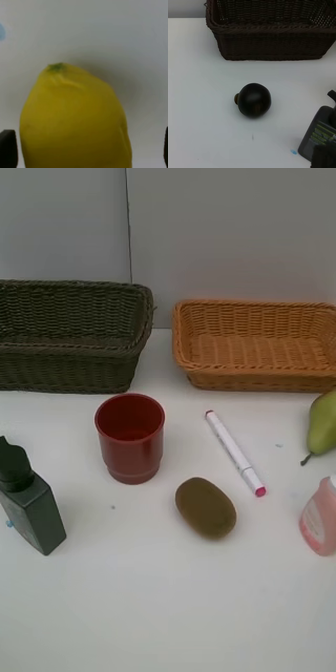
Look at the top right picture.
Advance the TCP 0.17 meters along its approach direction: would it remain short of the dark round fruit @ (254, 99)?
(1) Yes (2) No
1
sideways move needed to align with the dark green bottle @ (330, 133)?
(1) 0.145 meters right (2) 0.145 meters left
1
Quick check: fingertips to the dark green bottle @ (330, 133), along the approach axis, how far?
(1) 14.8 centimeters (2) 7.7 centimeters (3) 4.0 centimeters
1
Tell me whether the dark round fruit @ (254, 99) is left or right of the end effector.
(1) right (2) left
1
